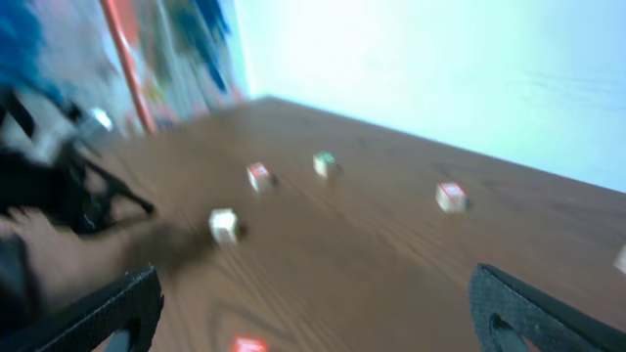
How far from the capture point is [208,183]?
625 mm

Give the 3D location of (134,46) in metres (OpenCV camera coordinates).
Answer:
(-0.582, -0.425, 1.043)

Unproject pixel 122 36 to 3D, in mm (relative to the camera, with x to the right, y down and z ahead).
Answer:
(-604, -445, 1012)

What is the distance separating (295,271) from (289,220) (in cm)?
10.8

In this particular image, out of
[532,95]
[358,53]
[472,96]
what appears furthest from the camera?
[358,53]

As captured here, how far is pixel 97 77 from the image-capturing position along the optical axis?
1.01m

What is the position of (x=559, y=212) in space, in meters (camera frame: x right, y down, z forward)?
(0.370, 0.056, 0.466)

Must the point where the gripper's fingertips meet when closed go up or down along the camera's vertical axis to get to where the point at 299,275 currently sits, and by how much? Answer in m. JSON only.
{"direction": "down", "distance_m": 0.093}

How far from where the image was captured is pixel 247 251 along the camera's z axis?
0.45 m

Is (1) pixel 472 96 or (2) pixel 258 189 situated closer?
(2) pixel 258 189

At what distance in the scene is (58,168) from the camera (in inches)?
13.57

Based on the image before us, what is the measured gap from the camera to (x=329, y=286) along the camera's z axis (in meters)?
0.38

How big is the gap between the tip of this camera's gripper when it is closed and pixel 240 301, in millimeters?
314

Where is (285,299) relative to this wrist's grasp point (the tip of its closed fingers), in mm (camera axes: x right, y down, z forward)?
(-29, 112, 278)

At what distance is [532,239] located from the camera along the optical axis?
42.3cm

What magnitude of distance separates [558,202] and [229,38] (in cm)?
118.5

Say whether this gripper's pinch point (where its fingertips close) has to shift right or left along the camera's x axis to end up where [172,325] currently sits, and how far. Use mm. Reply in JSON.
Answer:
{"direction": "left", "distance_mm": 155}

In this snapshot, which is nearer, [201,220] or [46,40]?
[201,220]

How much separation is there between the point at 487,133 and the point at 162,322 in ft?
2.16

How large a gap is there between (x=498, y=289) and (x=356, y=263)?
34.4 centimetres

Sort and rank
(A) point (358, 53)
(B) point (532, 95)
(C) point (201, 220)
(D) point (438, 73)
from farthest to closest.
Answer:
(A) point (358, 53)
(D) point (438, 73)
(B) point (532, 95)
(C) point (201, 220)

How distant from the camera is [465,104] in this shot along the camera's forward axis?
2.187 ft

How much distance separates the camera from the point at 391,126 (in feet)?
2.75

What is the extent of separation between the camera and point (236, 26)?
124.7cm

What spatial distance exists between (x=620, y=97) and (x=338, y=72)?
2.014 ft

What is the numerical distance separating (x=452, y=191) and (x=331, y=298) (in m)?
0.26

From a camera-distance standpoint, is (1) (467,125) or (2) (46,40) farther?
(2) (46,40)
